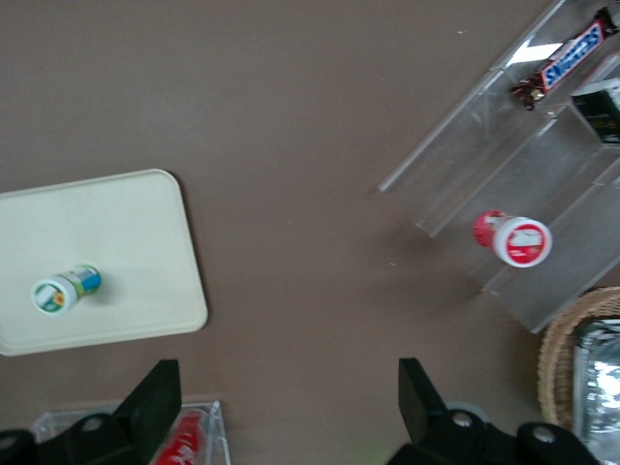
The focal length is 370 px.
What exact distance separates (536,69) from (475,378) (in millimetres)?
491

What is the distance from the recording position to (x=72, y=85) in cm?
55.0

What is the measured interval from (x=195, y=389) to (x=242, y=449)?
141mm

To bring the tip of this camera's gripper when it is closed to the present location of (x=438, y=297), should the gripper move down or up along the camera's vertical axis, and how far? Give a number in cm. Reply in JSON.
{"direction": "down", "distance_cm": 5.1}

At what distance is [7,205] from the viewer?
0.59 meters

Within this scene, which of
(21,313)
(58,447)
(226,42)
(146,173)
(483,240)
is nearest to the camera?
(58,447)

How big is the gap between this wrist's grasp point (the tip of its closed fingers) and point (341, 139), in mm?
447

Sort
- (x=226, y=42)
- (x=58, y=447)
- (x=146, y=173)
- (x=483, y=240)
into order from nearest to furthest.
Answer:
(x=58, y=447)
(x=483, y=240)
(x=226, y=42)
(x=146, y=173)

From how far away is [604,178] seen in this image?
1.730ft

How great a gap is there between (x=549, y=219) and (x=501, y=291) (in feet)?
0.52

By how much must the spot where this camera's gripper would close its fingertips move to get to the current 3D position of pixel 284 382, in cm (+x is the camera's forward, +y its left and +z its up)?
(48.2, 4.2, -20.2)

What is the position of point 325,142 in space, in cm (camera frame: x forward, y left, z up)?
(55.6, -1.6, 13.4)

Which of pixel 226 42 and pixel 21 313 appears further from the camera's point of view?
pixel 21 313

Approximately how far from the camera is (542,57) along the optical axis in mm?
523

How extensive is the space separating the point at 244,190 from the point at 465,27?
1.291 ft

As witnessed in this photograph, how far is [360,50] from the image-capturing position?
20.87 inches

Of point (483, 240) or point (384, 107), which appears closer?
point (483, 240)

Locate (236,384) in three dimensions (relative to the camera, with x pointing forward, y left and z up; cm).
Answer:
(64.0, 13.4, -26.0)

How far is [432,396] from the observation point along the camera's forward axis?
4.26 inches

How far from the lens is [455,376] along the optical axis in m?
0.63

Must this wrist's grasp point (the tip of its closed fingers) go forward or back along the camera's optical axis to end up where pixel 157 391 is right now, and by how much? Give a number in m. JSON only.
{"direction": "back", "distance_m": 0.036}

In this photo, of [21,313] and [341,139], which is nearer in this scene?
[341,139]

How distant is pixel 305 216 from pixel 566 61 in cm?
40.5

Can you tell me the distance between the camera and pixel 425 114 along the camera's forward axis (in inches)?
21.42

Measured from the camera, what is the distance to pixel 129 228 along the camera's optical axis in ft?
1.94

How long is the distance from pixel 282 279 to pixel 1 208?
462 mm

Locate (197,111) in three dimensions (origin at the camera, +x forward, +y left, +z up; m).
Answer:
(0.553, 0.174, 0.180)
